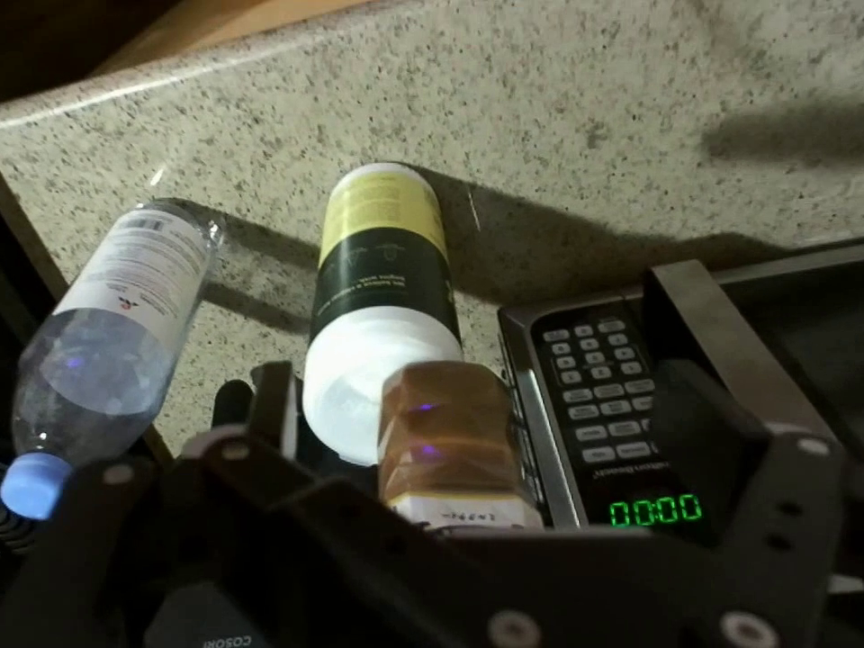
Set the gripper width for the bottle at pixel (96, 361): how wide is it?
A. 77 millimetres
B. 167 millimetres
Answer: A. 77 millimetres
